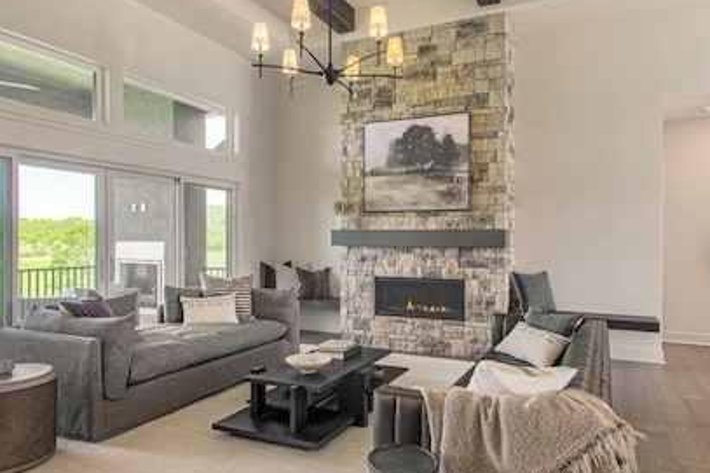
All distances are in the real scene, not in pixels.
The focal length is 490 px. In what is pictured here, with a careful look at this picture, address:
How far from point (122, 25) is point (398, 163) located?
3.16 metres

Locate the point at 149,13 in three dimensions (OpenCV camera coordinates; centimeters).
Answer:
(-215, -236, 537)

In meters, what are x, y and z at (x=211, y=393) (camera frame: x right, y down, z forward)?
(-1.13, 1.26, 4.00)

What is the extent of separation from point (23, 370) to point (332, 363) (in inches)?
70.4

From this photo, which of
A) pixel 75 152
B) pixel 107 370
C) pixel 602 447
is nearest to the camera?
pixel 602 447

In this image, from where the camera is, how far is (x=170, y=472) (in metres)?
2.73

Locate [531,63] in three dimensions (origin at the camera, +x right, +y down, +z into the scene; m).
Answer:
(2.06, -2.00, 5.54)

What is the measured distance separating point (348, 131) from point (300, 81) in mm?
1522

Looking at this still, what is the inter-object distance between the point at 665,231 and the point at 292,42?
17.0ft

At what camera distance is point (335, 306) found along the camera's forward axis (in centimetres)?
664

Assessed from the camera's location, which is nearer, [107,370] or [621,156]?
[107,370]

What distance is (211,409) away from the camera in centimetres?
368

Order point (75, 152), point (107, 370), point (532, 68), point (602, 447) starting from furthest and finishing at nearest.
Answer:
point (532, 68) → point (75, 152) → point (107, 370) → point (602, 447)

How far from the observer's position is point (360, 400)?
332 centimetres

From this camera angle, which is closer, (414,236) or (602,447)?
(602,447)

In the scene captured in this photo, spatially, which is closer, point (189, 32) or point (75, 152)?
point (75, 152)

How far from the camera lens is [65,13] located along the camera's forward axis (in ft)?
15.0

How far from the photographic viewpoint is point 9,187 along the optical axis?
4.23 meters

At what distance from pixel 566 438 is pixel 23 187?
182 inches

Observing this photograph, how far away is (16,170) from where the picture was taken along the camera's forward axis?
4256 mm

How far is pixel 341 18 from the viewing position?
18.7 feet

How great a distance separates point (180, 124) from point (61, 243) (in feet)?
6.44

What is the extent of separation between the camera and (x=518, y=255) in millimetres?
5570
